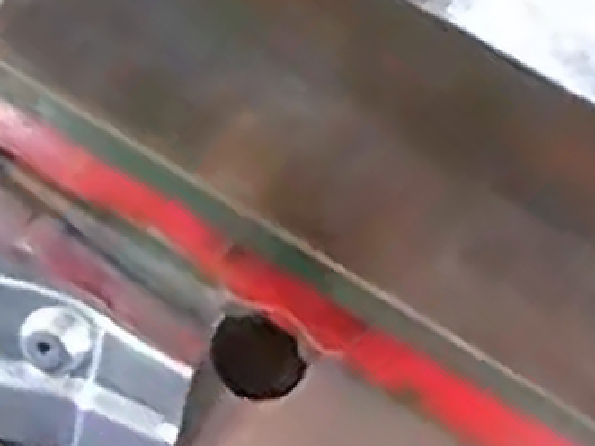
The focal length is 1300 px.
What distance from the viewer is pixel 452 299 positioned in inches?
21.56

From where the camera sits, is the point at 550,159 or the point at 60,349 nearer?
the point at 550,159

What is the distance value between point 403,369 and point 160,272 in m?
0.132

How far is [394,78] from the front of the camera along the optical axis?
21.36 inches

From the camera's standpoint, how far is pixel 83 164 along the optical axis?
623 millimetres

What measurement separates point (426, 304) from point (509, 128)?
0.080 metres

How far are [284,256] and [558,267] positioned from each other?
12.0 cm

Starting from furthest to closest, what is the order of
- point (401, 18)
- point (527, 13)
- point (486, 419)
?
point (486, 419) → point (401, 18) → point (527, 13)

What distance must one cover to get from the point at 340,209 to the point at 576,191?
0.096m

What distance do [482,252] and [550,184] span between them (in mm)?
39

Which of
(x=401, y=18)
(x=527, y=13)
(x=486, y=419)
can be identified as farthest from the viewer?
(x=486, y=419)

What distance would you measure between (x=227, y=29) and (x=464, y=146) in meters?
0.112

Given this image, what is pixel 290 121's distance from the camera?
1.785 feet

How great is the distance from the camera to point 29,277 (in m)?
0.598

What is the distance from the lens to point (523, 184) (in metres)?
0.547

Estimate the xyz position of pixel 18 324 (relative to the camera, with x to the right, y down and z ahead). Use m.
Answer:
(-0.133, 0.049, 0.611)

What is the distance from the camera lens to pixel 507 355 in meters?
0.544

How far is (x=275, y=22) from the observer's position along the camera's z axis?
55.0 cm

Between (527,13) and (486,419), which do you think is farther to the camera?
(486,419)

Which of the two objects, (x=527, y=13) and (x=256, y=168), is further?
(x=256, y=168)

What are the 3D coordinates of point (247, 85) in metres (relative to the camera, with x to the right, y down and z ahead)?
(-0.021, -0.058, 0.552)

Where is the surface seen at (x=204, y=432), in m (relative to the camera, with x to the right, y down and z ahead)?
(-0.047, 0.106, 0.655)

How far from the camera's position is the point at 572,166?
1.788 ft
